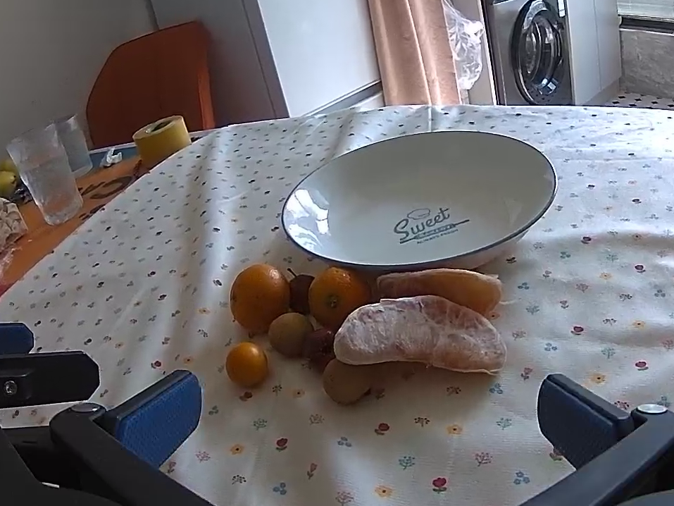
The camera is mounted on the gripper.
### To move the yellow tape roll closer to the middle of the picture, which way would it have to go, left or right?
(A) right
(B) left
(A) right

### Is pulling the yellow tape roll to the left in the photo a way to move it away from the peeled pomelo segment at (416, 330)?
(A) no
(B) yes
(B) yes

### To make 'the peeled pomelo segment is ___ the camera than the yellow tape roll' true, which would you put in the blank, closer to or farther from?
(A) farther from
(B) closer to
(B) closer to

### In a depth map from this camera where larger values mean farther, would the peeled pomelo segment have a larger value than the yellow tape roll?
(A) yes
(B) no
(B) no

